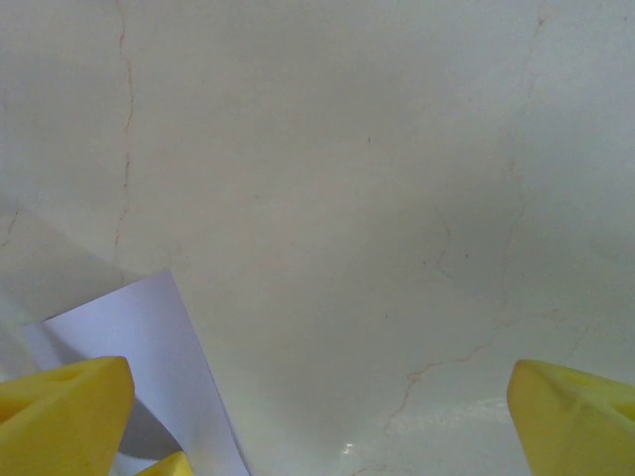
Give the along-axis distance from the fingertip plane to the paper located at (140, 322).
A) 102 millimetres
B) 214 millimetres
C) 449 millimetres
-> A
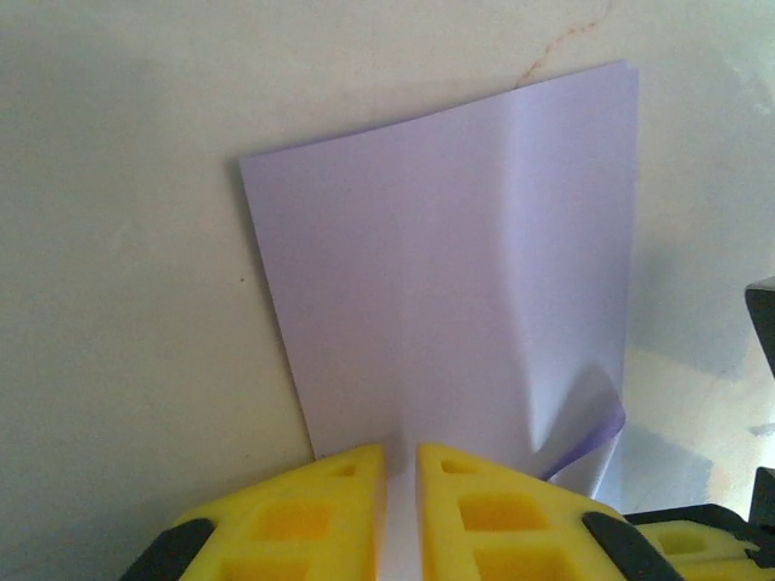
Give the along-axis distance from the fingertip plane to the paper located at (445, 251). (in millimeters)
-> 16 millimetres
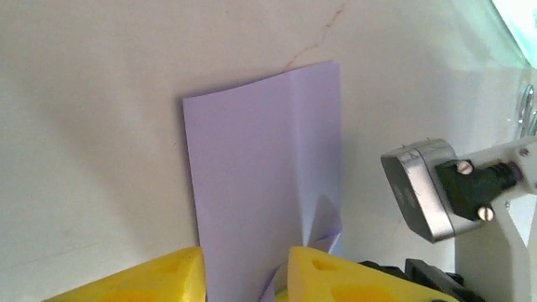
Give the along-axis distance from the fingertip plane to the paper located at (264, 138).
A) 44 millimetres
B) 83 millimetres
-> B
